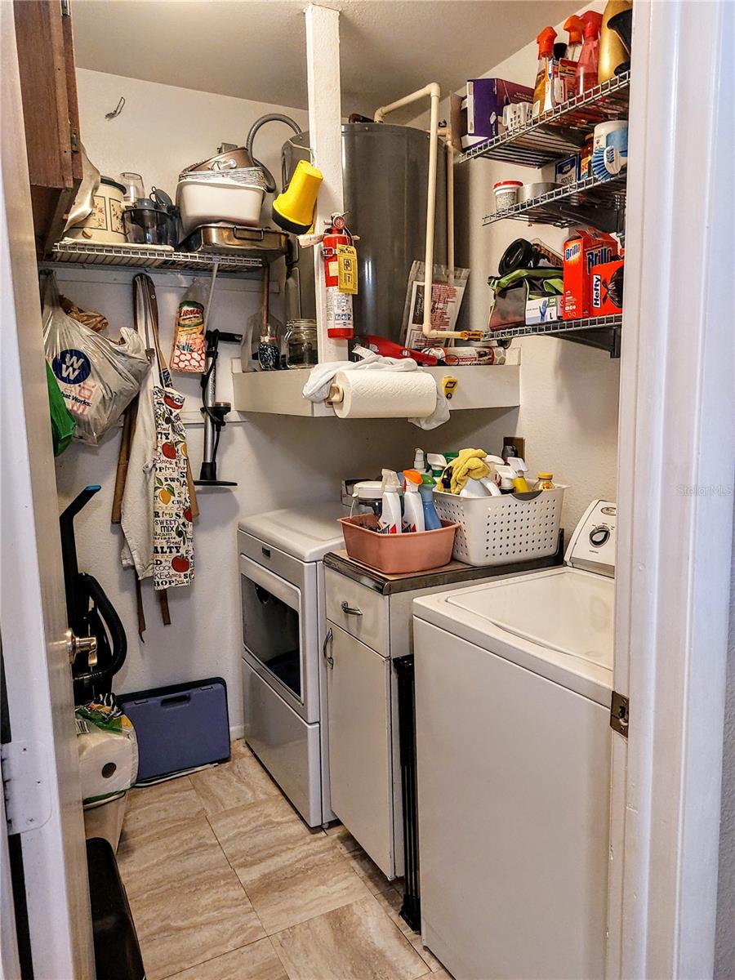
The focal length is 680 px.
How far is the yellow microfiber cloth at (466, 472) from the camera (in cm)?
193.8
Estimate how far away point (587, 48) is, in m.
1.70
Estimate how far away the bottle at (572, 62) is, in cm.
181.9
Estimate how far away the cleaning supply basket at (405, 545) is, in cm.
186.9
